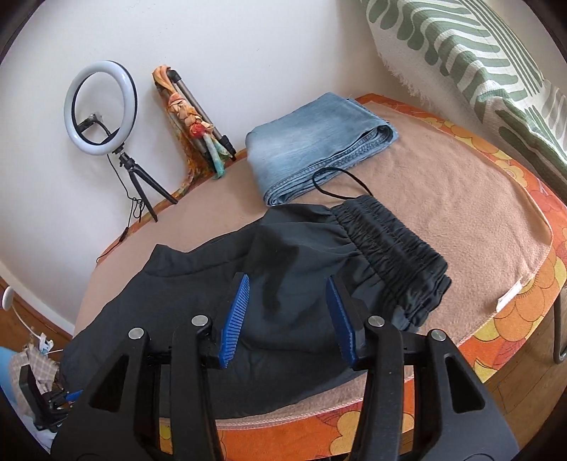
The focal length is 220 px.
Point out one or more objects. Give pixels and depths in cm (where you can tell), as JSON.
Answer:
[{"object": "orange scarf", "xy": [184, 117], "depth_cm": 40.1}, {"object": "tan blanket", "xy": [461, 206], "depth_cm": 19.3}, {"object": "black drawstring", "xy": [337, 181], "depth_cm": 31.1}, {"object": "pants", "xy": [284, 280], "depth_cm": 18.7}, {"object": "green-and-white striped pillow", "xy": [478, 60]}]

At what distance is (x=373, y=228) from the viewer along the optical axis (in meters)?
0.186

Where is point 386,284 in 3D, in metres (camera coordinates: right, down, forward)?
(0.079, 0.046, 0.154)

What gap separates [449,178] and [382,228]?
0.150 m

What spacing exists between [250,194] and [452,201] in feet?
1.048

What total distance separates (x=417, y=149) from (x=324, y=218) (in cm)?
21.3

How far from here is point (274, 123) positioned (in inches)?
17.85

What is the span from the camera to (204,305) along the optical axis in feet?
0.832

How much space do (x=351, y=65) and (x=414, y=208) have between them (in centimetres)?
48.7

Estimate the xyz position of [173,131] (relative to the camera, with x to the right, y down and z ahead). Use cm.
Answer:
(-30.2, -25.4, 50.2)

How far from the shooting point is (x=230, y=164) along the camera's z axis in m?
0.525

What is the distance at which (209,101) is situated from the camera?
1.554 ft

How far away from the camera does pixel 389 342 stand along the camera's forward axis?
6.2 centimetres

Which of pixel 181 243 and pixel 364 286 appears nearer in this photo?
pixel 364 286

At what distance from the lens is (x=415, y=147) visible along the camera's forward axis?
0.947ft

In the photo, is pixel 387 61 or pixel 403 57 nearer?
pixel 403 57

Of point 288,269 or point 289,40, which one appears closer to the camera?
point 288,269

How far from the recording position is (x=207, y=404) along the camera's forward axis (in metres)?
0.042
